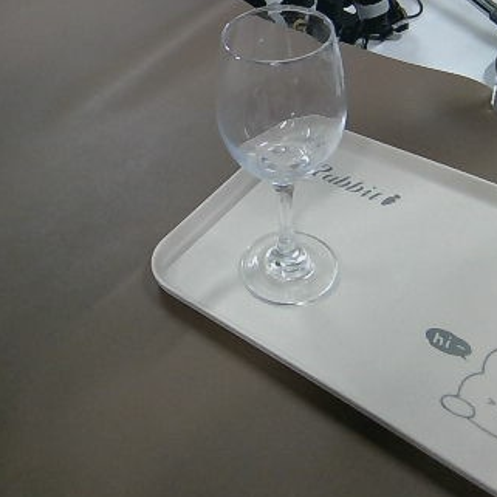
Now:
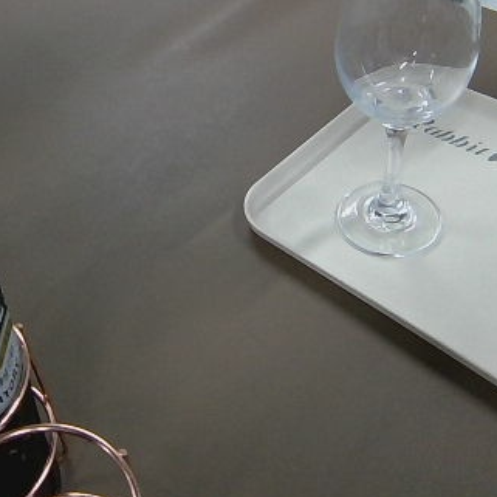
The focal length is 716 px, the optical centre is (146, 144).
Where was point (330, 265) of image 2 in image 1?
[233, 318]
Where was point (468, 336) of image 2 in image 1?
[361, 381]
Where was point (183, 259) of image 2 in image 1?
[94, 320]
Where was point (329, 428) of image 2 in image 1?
[230, 482]
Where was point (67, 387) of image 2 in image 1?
out of view
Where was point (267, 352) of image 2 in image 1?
[172, 410]
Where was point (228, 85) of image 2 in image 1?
[140, 142]
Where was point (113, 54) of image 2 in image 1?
[30, 116]
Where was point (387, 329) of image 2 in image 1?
[287, 378]
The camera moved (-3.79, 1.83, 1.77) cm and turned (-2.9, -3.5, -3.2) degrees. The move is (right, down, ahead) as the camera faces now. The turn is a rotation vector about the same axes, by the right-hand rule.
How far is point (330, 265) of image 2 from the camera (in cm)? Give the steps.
Same point in image 1: (233, 318)
Lens distortion: small
Without the rotation = (233, 318) rotated by (2.9, 3.5, 3.2) degrees = (268, 287)
Disparity in x = 268 - 330 = -62 px
Pixels from centre = 268 - 146 = 122 px
Depth = (focal length * move right - pixels from centre * move ahead) / disparity = (716 * (-3.79) - 122 * 1.77) / (-62) = (-2713.64 - 215.94) / (-62) = -2929.58 / (-62) = 47.3 cm
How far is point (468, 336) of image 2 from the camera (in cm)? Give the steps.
Same point in image 1: (361, 381)
Lens distortion: small
Without the rotation = (361, 381) rotated by (2.9, 3.5, 3.2) degrees = (393, 358)
Disparity in x = 393 - 468 = -75 px
Pixels from centre = 393 - 146 = 247 px
Depth = (focal length * move right - pixels from centre * move ahead) / disparity = (716 * (-3.79) - 247 * 1.77) / (-75) = (-2713.64 - 437.19) / (-75) = -3150.83 / (-75) = 42.0 cm
